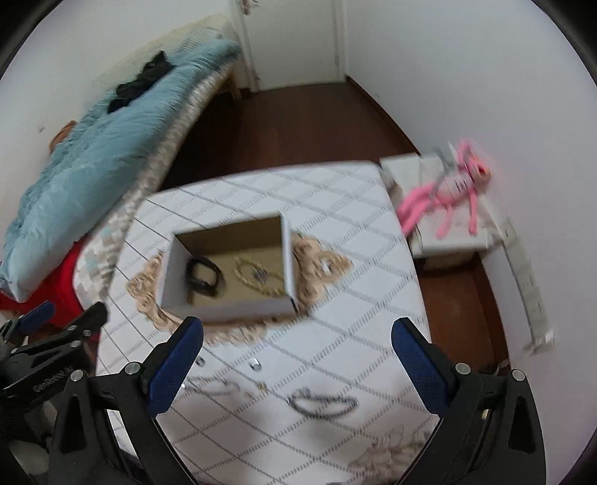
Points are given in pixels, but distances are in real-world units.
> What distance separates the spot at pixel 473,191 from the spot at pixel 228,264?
roughly 76.5 cm
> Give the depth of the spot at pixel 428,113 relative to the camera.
The camera is 78.1 cm from the spot at pixel 428,113.
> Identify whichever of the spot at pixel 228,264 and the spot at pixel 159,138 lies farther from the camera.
the spot at pixel 159,138
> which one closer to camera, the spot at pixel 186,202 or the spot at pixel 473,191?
Going with the spot at pixel 186,202.
